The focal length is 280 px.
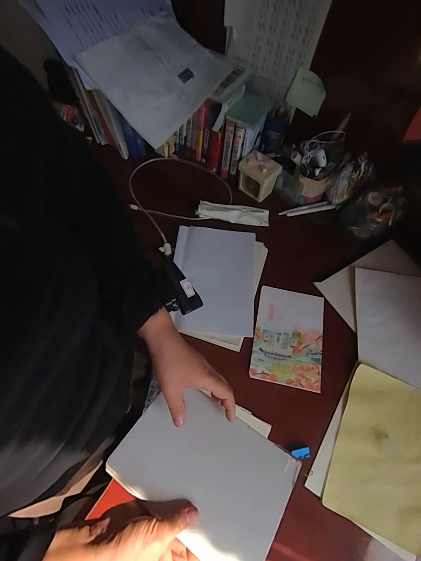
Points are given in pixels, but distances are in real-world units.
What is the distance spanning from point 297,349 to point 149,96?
59.9 cm

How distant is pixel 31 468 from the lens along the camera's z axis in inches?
10.68

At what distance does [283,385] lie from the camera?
21.50 inches

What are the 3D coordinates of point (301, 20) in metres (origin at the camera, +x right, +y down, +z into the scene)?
(0.181, -0.515, 0.552)

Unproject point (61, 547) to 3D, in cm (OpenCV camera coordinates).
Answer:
(-14.7, 26.3, 27.5)

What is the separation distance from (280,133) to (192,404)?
0.637 metres

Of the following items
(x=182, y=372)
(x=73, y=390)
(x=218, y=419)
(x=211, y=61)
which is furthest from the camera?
(x=211, y=61)

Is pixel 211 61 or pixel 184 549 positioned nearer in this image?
pixel 184 549

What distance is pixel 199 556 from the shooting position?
1.018 ft

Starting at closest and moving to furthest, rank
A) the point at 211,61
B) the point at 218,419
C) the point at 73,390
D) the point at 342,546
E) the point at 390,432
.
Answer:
the point at 73,390, the point at 218,419, the point at 342,546, the point at 390,432, the point at 211,61

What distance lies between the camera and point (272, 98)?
0.678 m

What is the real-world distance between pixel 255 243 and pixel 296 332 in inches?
8.95

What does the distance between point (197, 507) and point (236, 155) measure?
0.698 meters

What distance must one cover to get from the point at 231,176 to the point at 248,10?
33.7 centimetres

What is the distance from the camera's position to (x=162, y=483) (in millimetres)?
343

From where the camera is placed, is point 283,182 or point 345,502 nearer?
point 345,502

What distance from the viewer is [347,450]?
502mm

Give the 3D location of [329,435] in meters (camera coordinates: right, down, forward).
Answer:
(0.218, 0.284, 0.511)

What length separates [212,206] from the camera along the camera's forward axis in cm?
69.5

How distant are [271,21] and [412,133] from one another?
15.21 inches

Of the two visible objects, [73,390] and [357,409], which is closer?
[73,390]

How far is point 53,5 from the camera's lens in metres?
0.523

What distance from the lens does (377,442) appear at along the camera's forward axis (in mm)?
506
